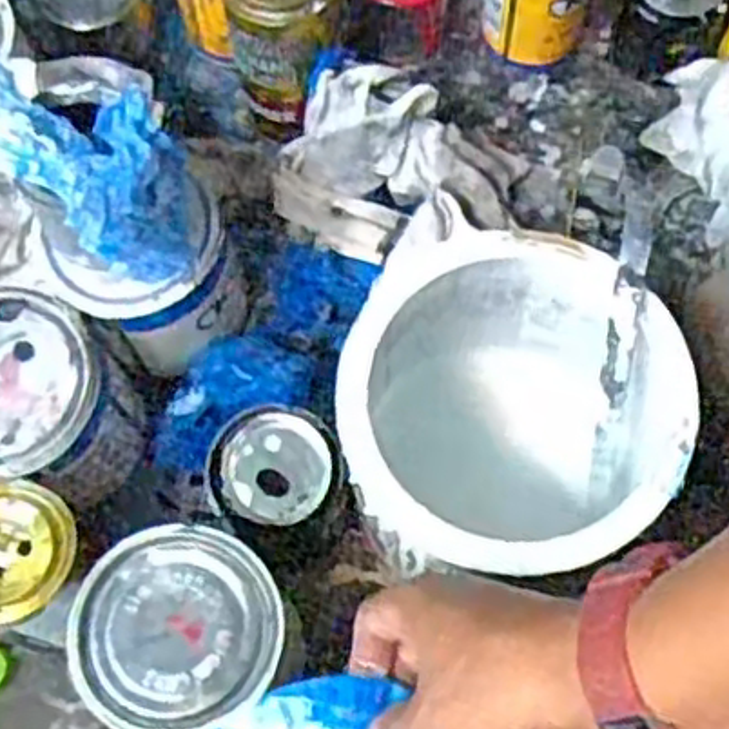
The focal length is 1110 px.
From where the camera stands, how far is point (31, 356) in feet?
1.947

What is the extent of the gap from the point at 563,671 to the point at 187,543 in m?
0.237

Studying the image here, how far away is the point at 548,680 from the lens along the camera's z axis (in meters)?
0.394

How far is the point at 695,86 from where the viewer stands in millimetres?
760

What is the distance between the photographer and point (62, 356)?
0.594 metres

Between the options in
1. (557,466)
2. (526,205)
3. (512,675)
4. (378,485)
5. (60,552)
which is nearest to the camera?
(512,675)

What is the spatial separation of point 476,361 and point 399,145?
14.3cm

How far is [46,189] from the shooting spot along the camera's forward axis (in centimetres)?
53.7

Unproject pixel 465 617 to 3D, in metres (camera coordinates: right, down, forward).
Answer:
(0.040, 0.100, 0.434)

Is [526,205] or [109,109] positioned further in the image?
[526,205]

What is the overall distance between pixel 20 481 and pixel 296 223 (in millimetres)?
255

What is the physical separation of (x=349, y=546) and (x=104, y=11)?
390mm

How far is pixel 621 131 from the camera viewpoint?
0.779 m

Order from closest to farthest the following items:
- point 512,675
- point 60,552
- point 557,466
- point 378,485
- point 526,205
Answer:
point 512,675
point 378,485
point 60,552
point 557,466
point 526,205

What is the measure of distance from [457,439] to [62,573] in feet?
0.784

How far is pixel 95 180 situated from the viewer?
20.46 inches

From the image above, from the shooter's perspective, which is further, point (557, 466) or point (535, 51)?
point (535, 51)

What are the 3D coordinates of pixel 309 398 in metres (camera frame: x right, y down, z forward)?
(-0.034, 0.020, 0.675)

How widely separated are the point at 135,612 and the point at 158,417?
0.161m

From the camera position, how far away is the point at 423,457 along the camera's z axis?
2.168 feet

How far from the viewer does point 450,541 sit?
49.0 cm

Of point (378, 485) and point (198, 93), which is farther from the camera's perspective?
point (198, 93)

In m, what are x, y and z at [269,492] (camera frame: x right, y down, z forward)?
(-0.052, 0.071, 0.613)
